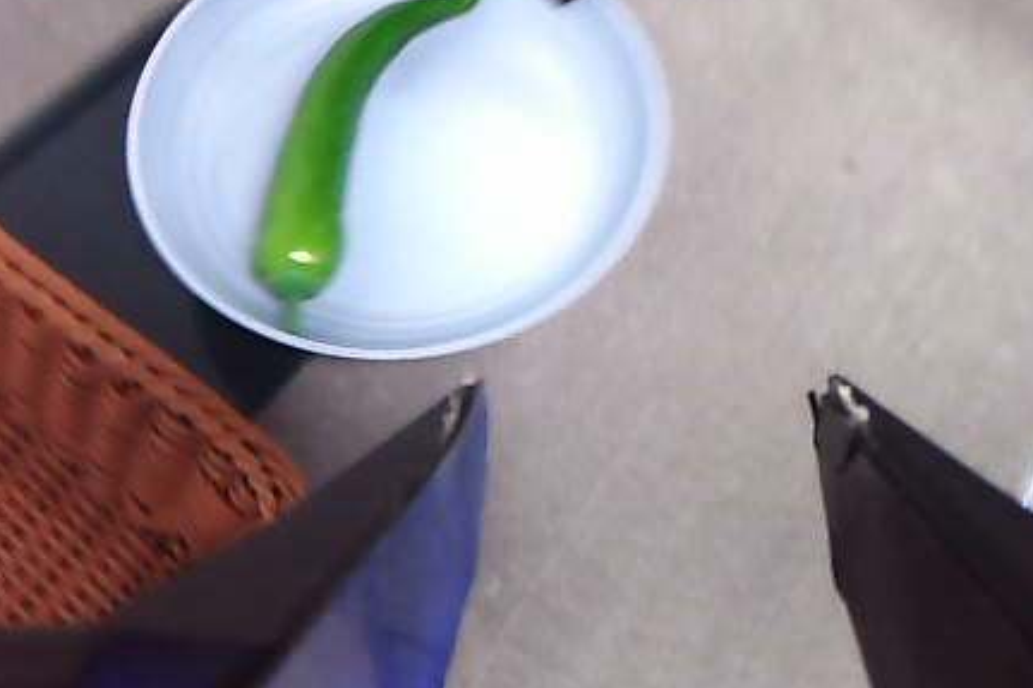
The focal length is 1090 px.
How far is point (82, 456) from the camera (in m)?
0.381
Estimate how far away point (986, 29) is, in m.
0.565
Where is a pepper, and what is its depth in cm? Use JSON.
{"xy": [298, 248], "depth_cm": 41.0}
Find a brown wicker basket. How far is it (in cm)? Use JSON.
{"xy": [53, 468], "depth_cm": 38.5}
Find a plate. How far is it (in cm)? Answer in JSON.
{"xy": [511, 140], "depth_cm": 48.2}
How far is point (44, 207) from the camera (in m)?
0.442
